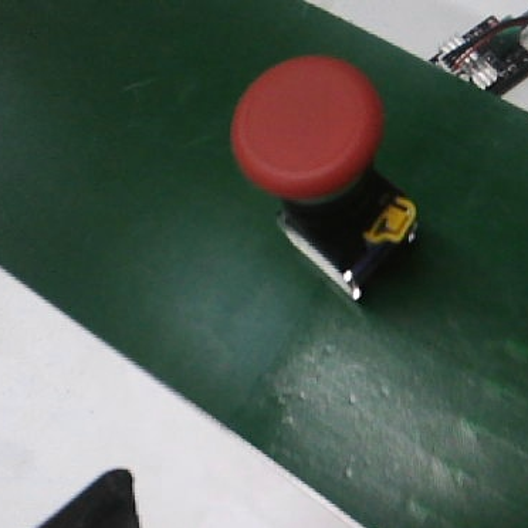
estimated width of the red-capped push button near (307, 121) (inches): 1.4
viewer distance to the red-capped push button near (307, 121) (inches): 6.4
